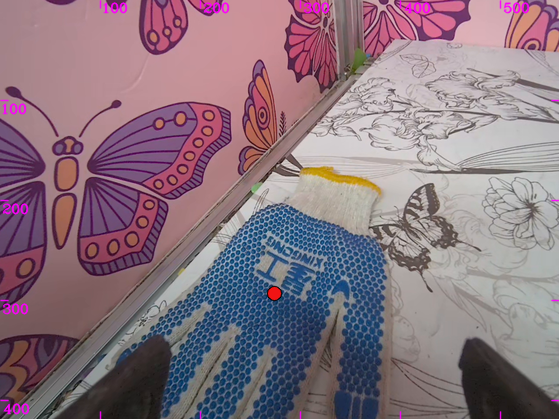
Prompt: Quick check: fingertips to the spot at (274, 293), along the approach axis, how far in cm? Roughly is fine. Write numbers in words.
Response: Eight centimetres

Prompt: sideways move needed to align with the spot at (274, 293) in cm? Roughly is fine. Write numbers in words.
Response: Three centimetres to the left

